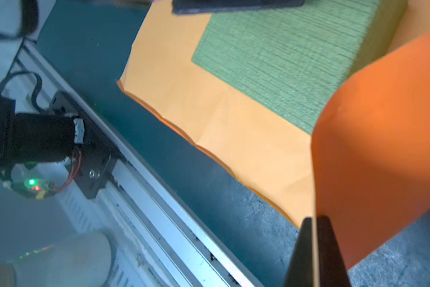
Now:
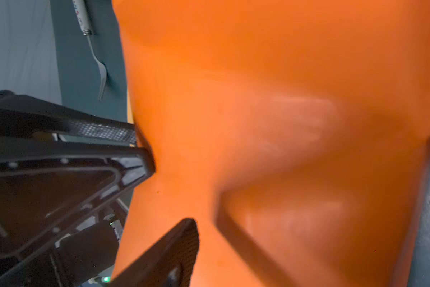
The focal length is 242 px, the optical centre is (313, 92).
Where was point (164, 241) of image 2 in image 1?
on the gripper
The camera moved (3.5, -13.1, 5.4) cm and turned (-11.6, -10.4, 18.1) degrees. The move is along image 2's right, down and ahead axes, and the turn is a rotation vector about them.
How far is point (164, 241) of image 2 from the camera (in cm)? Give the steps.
In image 1: it moves with the camera, so can't triangulate
Depth ≈ 7.3 cm
